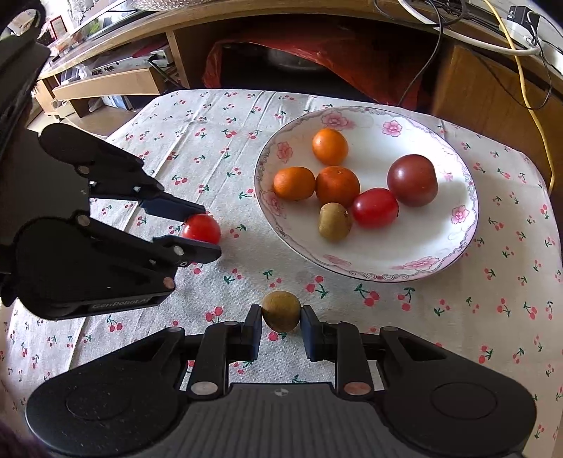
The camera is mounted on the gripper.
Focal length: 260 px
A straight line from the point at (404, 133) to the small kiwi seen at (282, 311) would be 19.9 cm long.
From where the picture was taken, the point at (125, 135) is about 28.7 cm away.
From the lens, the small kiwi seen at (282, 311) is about 13.8 cm away.
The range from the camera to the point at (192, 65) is 34.1 cm.
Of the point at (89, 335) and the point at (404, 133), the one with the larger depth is the point at (404, 133).
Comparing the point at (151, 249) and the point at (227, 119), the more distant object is the point at (227, 119).
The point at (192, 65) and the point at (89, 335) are 41.9 cm apart.
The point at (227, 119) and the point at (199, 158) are 6.6 cm apart.
